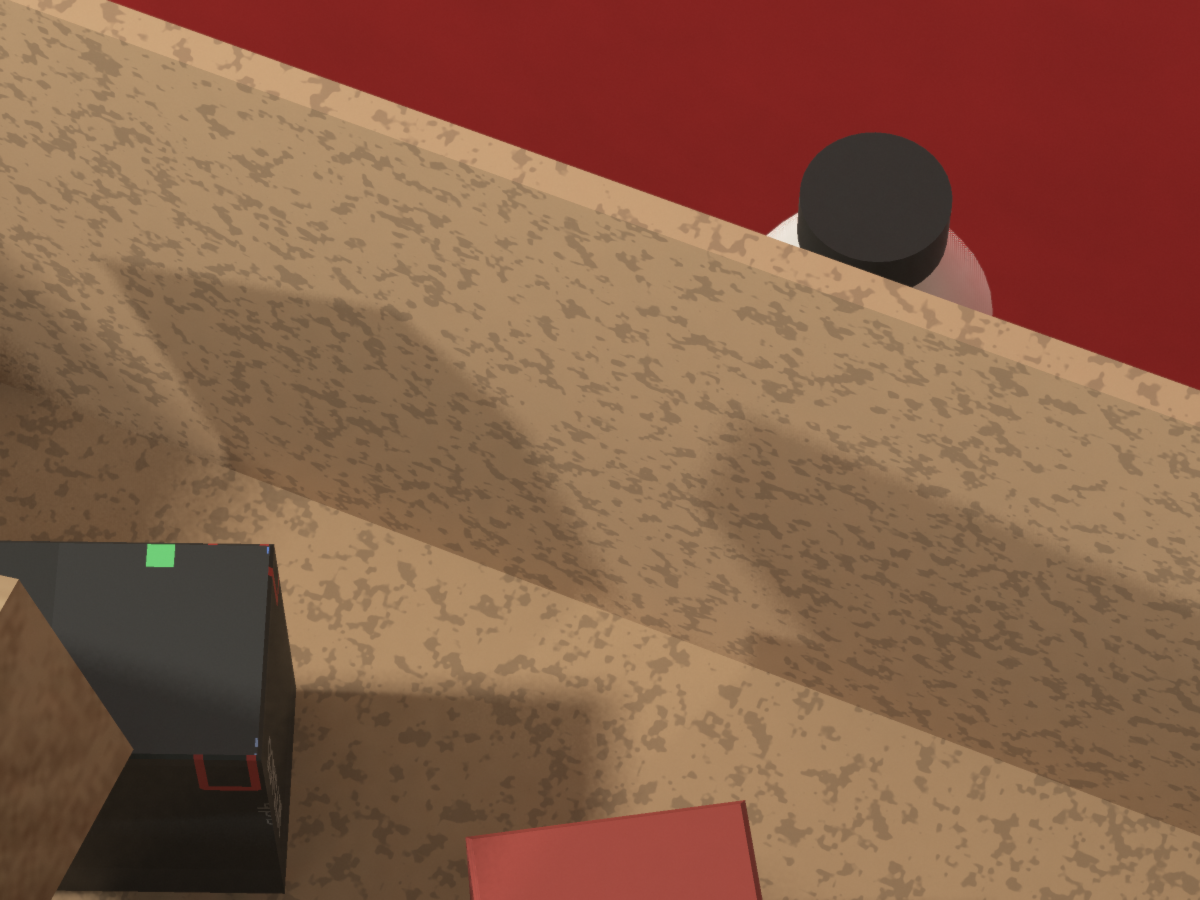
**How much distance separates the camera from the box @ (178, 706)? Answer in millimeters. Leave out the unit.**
840

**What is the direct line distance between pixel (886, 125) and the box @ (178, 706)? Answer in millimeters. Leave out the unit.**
506

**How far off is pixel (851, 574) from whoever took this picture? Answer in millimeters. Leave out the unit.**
865

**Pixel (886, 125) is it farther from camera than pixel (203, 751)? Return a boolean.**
True

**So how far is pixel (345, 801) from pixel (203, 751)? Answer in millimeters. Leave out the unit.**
77

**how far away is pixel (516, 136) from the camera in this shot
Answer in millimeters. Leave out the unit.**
1395

